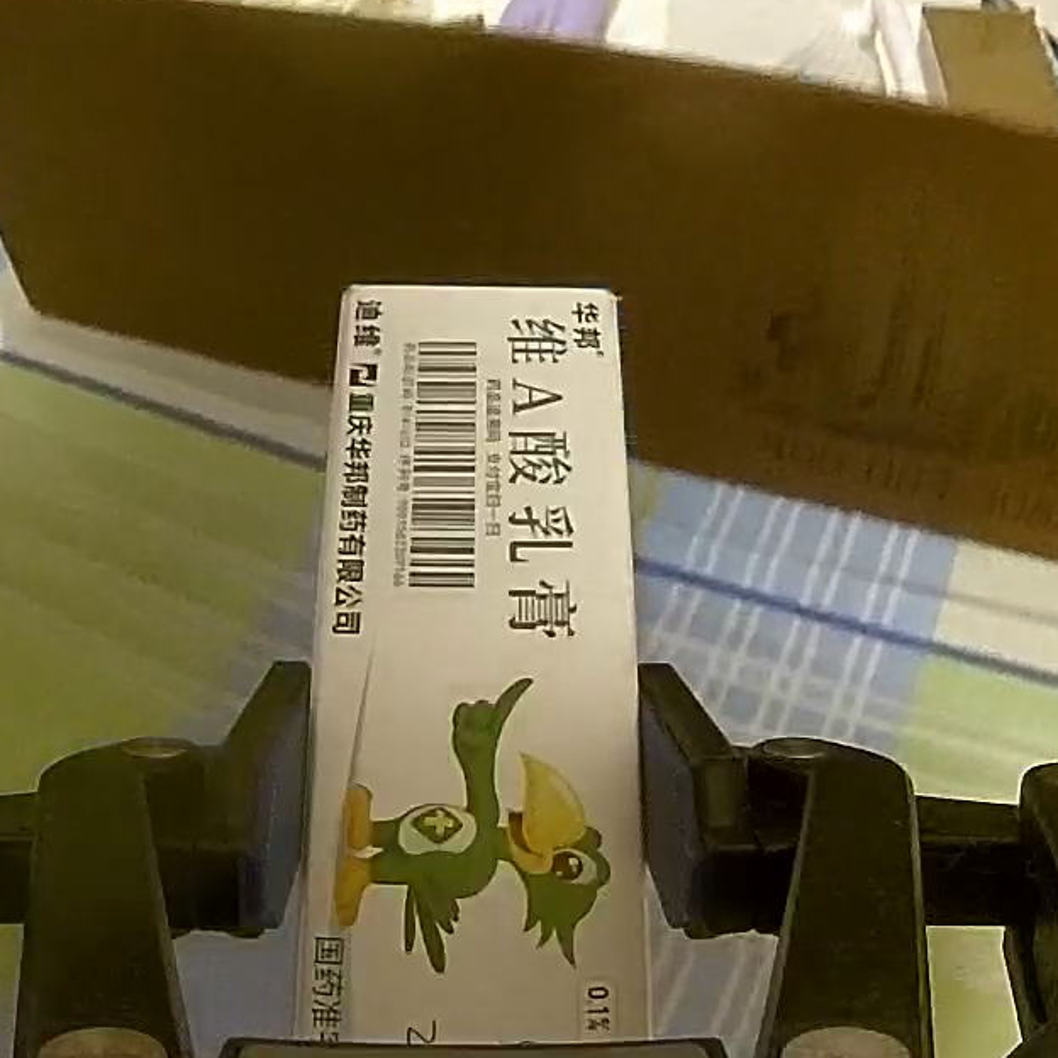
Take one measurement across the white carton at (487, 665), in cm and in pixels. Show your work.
True span ≈ 3.5 cm
Opposite edges: (312, 665), (636, 665)
Apparent span = 636 − 312 = 324 px
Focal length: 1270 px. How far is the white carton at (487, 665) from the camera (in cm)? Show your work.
Depth = focal length × true span / apparent span = 1270 × 3.5 / 324 = 13.7 cm
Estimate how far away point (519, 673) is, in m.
0.133
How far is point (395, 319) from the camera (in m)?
0.159
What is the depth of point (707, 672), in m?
0.274
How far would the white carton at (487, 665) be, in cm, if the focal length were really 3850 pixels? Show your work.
Depth = focal length × true span / apparent span = 3850 × 3.5 / 324 = 41.6 cm
